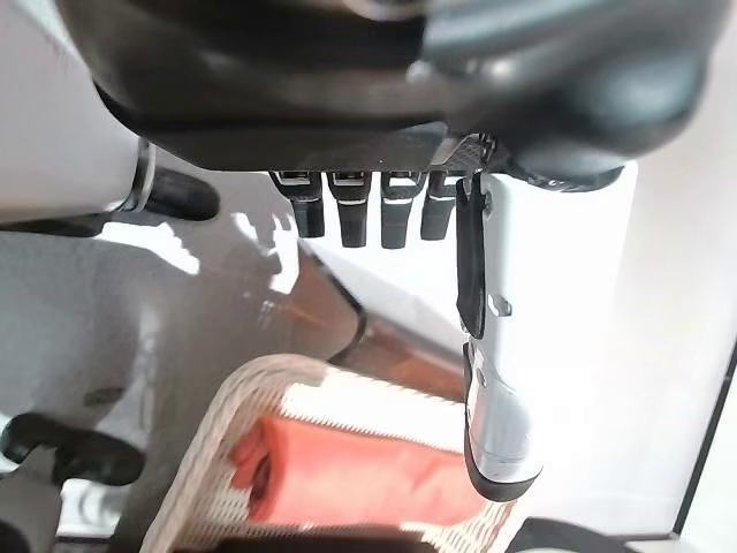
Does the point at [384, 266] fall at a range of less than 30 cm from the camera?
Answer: Nope.
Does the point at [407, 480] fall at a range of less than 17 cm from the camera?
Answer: Nope.
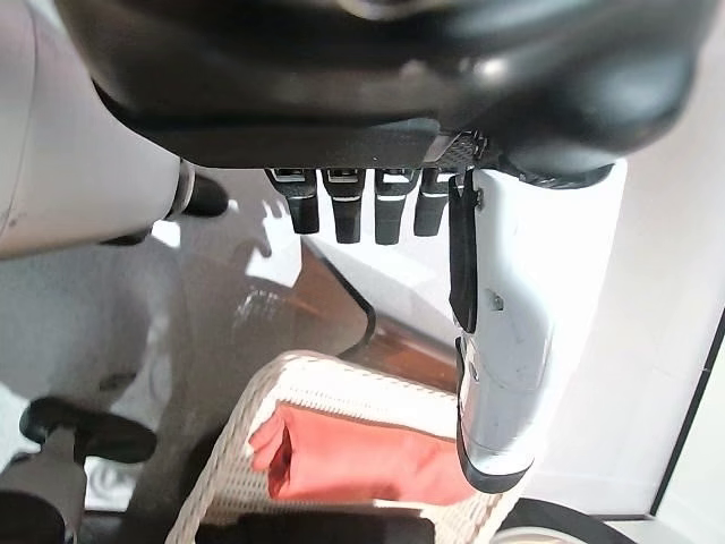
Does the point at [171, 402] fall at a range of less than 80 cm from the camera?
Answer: Yep.
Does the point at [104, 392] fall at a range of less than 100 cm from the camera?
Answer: Yep.
